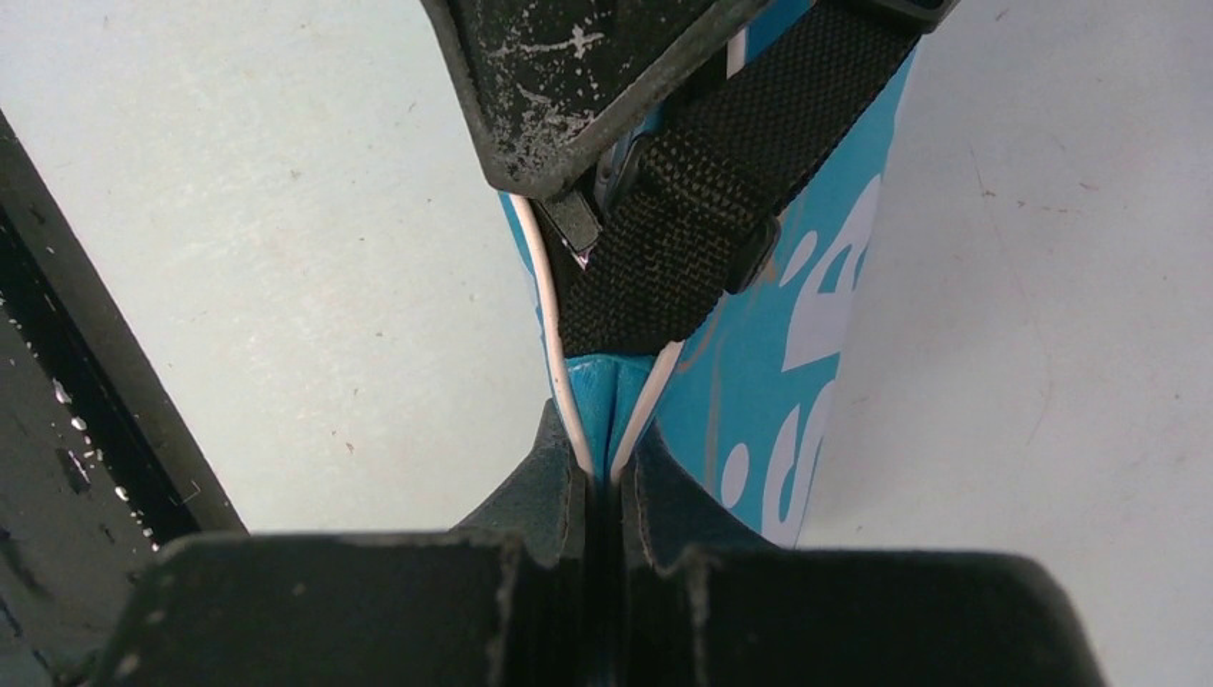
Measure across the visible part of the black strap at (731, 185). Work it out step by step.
True size: about 2.0 cm
Endpoints: (660, 130), (771, 216)
Size in pixels = sqrt((771 - 660)^2 + (216 - 130)^2) = 140 px
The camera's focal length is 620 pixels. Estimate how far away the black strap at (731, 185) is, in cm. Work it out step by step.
Distance = focal length * true size / size in pixels = 620 * 2.0 / 140 = 8.9 cm
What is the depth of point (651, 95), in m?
0.077
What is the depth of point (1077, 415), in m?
0.345
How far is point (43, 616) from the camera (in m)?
0.257
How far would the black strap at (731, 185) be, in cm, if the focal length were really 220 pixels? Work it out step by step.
Distance = focal length * true size / size in pixels = 220 * 2.0 / 140 = 3.1 cm
